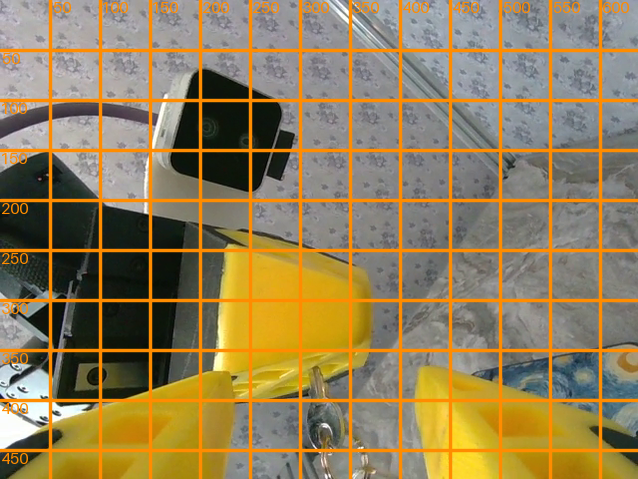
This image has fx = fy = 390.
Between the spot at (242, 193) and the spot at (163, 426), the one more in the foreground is the spot at (163, 426).
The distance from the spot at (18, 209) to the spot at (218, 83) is 11.2 centimetres.
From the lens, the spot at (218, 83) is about 15.1 centimetres away.
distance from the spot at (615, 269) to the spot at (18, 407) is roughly 57.8 centimetres
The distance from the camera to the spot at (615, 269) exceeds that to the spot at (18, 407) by 22.0 centimetres.
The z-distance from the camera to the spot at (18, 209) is 17.7 centimetres.
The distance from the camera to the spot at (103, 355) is 13.5 centimetres.
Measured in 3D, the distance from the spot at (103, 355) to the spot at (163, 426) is 8.1 centimetres.
